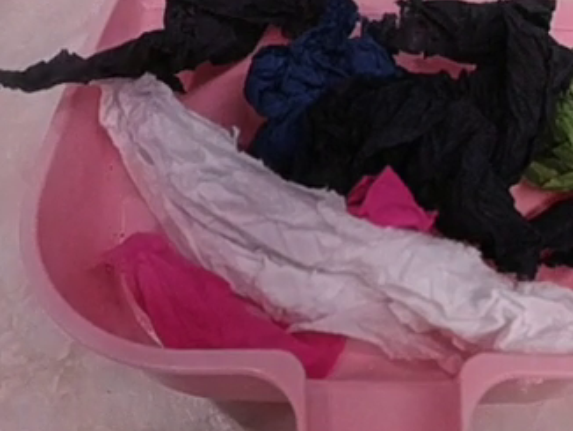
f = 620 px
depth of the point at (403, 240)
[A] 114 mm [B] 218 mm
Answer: [A] 114 mm
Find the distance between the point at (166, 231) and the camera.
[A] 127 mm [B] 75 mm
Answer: [A] 127 mm
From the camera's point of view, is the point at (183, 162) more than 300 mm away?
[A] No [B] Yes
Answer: [A] No
